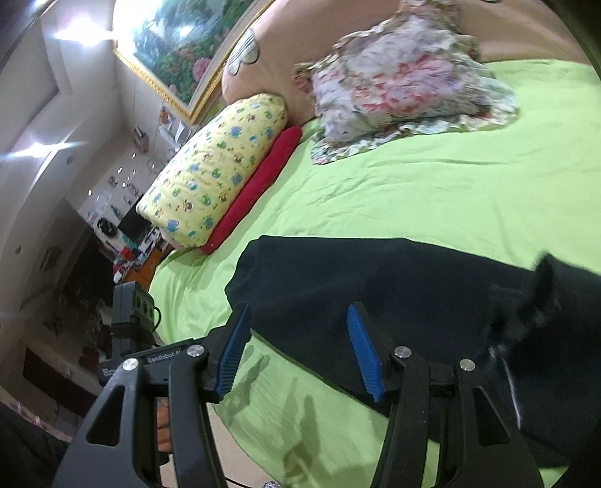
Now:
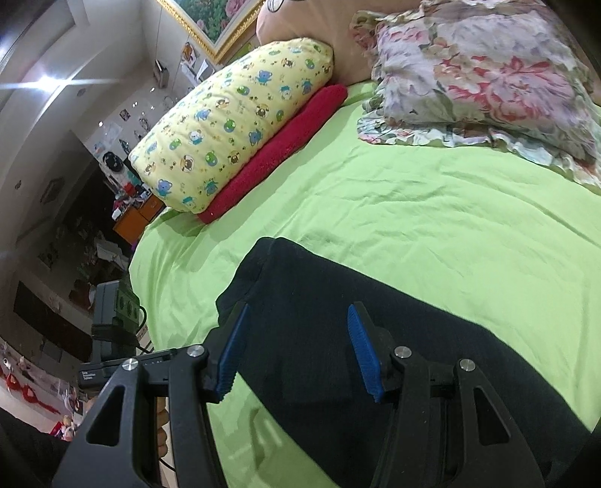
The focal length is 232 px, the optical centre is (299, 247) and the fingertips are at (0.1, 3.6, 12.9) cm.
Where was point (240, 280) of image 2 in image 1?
[240, 270]
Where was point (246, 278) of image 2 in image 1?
[244, 267]
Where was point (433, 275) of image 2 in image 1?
[364, 227]
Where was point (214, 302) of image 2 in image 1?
[224, 296]
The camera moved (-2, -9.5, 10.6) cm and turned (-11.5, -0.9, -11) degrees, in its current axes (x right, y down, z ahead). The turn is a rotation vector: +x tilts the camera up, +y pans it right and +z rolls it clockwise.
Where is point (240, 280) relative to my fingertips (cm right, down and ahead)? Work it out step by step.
Match in image 1: (240, 270)
Lens distortion: small
With the camera's turn undone = (240, 270) rotated by (11.5, 0.9, 11) degrees = (245, 212)
Parallax in y = 212 − 280 = -68 px
Pixels from centre = 212 − 247 = -35 px
Depth = (focal length × move down − pixels from centre × move ahead) / parallax = (232 × (-9.5) − (-35) × 10.6) / (-68) = (-2204 − (-371)) / (-68) = -1833 / (-68) = 27.0 cm
Right of the camera ≈ -7.1 cm
Down from the camera ≈ 3.9 cm
From the fingertips = (right, down, depth) − fingertips = (-7.1, 3.9, 27.0) − (0.1, 3.6, 12.9) = (-7.2, 0.3, 14.1) cm
Would closing now pinch that exact spot? no
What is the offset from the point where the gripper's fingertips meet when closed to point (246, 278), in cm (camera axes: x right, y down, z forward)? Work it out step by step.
Match in image 1: (244, 267)
Lens distortion: small
With the camera's turn undone = (244, 267) rotated by (11.5, 0.9, 11) degrees = (249, 210)
Parallax in y = 210 − 278 = -68 px
Pixels from centre = 210 − 247 = -37 px
Depth = (focal length × move down − pixels from centre × move ahead) / parallax = (232 × (-9.5) − (-37) × 10.6) / (-68) = (-2204 − (-392.2)) / (-68) = -1811.8 / (-68) = 26.6 cm
Right of the camera ≈ -6.3 cm
Down from the camera ≈ 3.7 cm
From the fingertips = (right, down, depth) − fingertips = (-6.3, 3.7, 26.6) − (0.1, 3.6, 12.9) = (-6.4, 0.1, 13.7) cm
Would closing now pinch that exact spot? no
